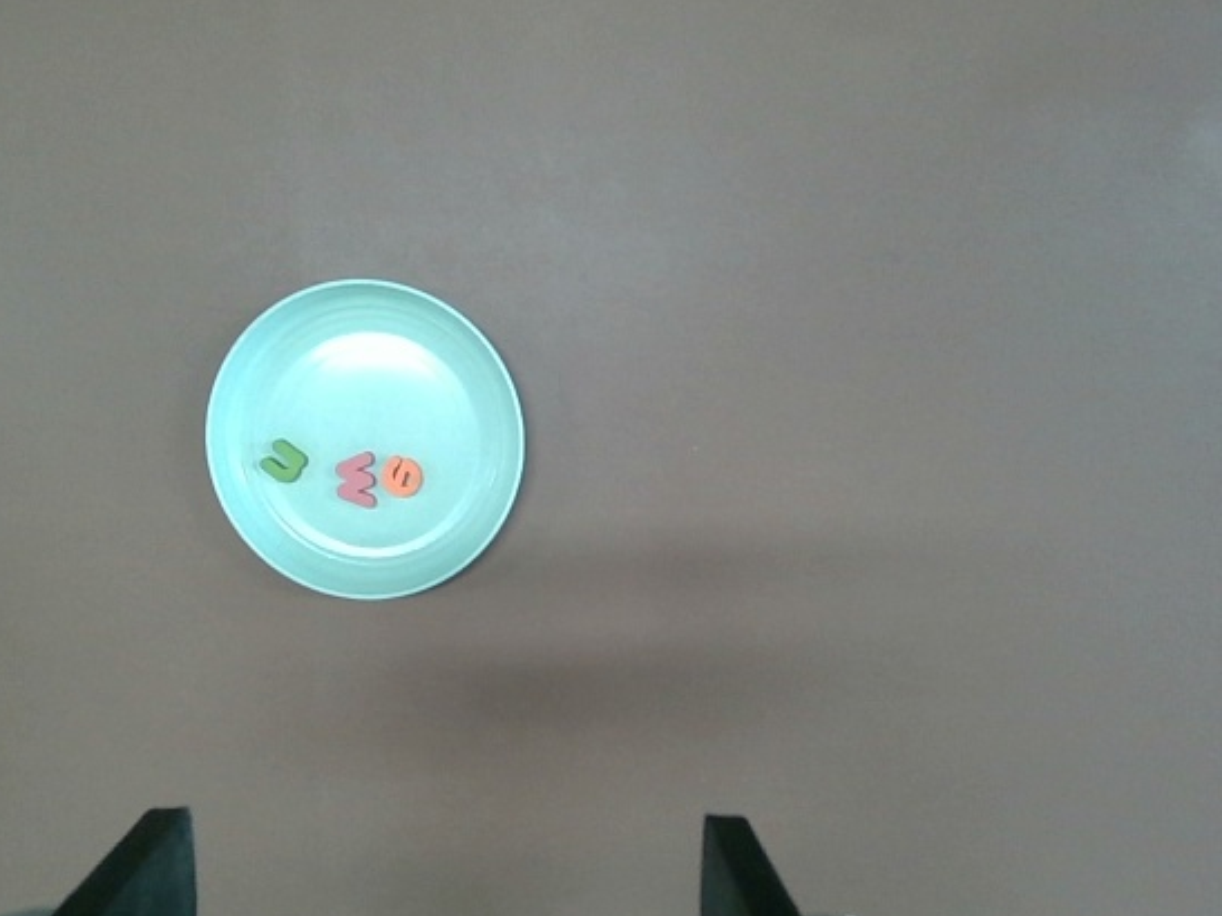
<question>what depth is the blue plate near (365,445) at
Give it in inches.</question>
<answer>The depth is 21.9 inches.</answer>
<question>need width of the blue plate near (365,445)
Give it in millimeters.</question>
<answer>I'd put it at 198 millimeters.</answer>
